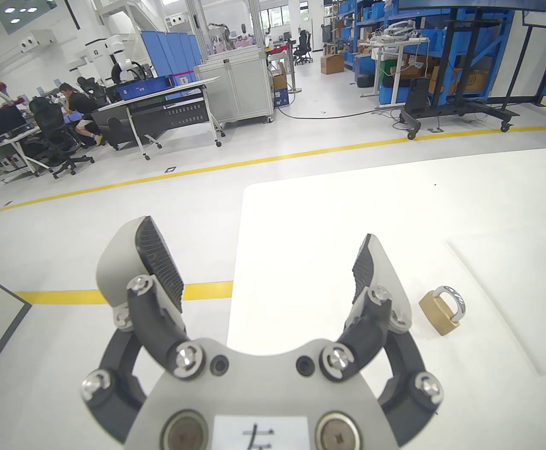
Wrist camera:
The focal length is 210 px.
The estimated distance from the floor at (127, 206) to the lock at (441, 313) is 2.34 m.
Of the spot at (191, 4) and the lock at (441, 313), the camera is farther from the spot at (191, 4).
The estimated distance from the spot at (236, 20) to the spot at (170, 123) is 1.61 m.
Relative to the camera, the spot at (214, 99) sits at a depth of 2.76 m.
